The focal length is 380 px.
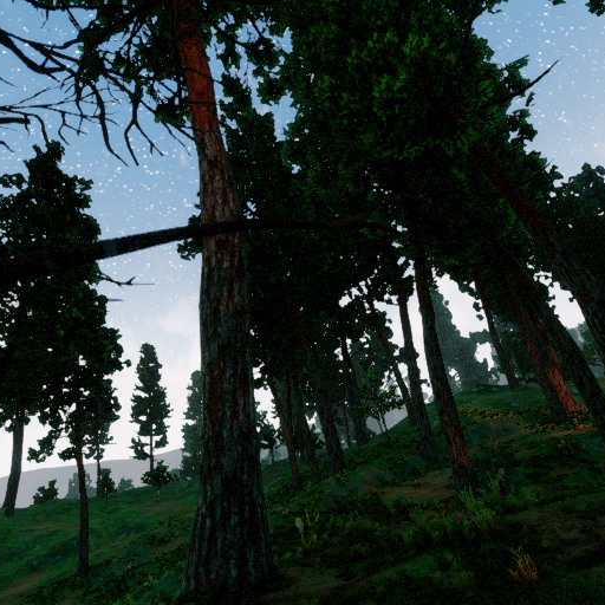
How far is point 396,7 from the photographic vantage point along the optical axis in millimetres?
12778

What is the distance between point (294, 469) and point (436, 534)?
28466 mm

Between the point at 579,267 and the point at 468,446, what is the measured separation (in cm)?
2196

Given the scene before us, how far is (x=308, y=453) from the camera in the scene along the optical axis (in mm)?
41811

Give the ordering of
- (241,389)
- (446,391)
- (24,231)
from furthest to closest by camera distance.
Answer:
1. (24,231)
2. (446,391)
3. (241,389)

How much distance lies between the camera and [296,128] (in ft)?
45.8

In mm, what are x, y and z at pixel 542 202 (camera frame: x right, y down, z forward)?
(24297, -10114, 39142)

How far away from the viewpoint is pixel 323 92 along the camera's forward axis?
39.3 ft

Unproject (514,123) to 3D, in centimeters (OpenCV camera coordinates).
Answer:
(2118, -1794, 3861)

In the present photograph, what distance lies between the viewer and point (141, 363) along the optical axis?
2687 inches

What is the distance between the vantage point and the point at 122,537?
36709mm

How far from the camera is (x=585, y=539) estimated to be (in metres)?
3.87

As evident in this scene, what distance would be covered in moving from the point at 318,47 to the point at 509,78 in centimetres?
649

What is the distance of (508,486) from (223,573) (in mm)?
11034

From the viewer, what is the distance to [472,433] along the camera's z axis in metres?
29.1

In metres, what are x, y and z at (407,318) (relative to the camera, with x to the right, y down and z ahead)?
(6.96, 1.09, 25.65)

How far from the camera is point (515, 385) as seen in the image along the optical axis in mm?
44072

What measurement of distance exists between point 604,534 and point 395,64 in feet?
41.3

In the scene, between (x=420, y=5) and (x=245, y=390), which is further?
(x=420, y=5)

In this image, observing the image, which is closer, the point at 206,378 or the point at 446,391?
the point at 206,378

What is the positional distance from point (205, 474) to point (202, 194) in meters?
6.38

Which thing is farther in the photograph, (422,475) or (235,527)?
(422,475)

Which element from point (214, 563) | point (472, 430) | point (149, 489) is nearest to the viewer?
point (214, 563)
